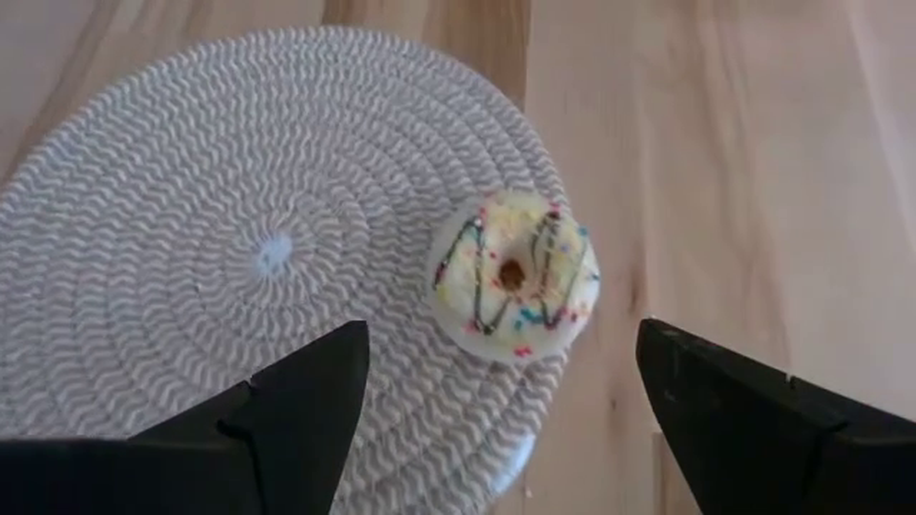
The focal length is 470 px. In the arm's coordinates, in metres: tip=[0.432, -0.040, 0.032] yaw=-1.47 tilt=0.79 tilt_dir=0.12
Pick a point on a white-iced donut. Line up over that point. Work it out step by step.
White-iced donut: at (515, 276)
Where the gripper would land: (507, 352)
Offset right in the picture ≈ 0.002 m
Offset up in the picture ≈ 0.019 m
Picture right, in the arm's axes = (cos(yaw), sin(yaw)) = (cos(-1.47), sin(-1.47)) = (0.101, -0.995)
Picture up, in the arm's axes = (-sin(yaw), cos(yaw)) = (0.995, 0.101)
Move = offset right · picture right + offset up · picture up = 0.002 · (0.101, -0.995) + 0.019 · (0.995, 0.101) = (0.019, 0.000) m
New position = tip + move = (0.432, -0.040) + (0.019, 0.000) = (0.451, -0.040) m
Distance to move = √(0.019² + 0.000²) = 0.019 m
Lined up before the move (within 0.02 m)? 0.019 < 0.02, so yes
